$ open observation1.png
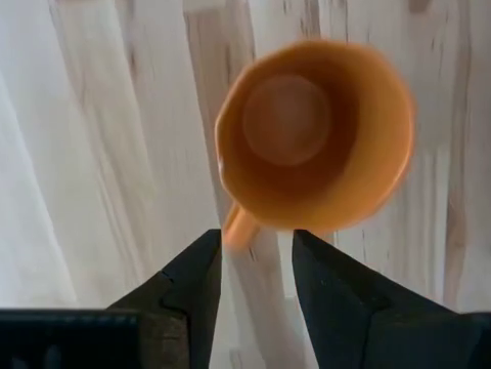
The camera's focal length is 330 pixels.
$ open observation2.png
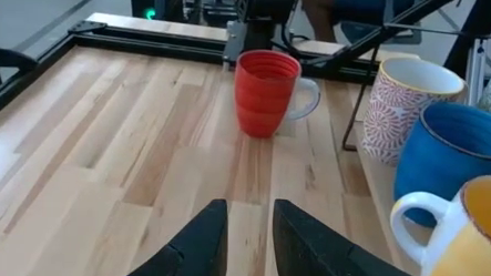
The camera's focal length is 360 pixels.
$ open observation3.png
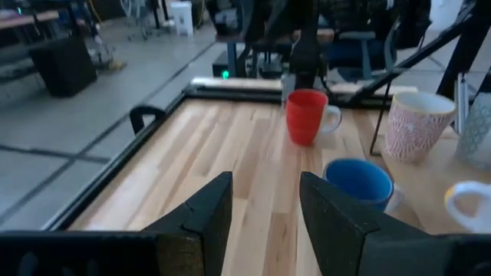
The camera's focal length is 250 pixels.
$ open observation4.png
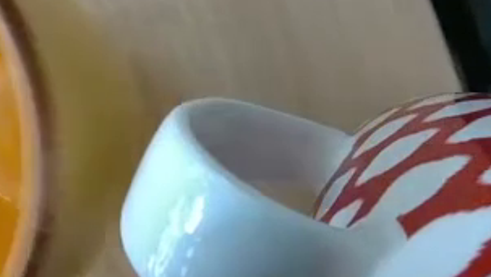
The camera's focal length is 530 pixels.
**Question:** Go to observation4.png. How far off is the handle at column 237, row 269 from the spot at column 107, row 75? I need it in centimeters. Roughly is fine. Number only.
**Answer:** 13

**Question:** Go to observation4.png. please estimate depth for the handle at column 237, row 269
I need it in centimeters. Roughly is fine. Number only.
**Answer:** 7

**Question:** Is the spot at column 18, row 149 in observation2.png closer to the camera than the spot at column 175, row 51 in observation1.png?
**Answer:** No.

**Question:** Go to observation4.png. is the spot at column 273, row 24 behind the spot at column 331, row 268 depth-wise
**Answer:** Yes.

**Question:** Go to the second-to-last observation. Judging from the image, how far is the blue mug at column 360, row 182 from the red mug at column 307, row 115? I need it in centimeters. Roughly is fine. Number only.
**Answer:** 19

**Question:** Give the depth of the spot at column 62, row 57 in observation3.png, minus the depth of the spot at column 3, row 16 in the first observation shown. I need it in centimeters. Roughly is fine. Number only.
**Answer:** 262

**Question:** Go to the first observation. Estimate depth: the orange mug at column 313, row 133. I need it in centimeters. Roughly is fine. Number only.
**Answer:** 24

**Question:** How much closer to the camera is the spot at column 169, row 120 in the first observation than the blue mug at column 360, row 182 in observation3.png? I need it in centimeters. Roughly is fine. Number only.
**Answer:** 13

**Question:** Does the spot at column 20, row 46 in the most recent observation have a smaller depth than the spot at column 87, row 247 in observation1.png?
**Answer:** Yes.

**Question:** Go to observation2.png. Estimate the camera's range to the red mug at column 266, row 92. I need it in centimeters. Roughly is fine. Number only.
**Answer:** 47

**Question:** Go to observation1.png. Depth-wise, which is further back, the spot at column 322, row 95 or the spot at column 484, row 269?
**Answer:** spot at column 484, row 269

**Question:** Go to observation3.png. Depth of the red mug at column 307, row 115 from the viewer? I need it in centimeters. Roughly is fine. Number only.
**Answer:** 51

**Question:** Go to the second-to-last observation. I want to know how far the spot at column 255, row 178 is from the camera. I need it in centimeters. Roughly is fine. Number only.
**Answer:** 48

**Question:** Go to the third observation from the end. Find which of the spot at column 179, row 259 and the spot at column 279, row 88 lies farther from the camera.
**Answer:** spot at column 279, row 88

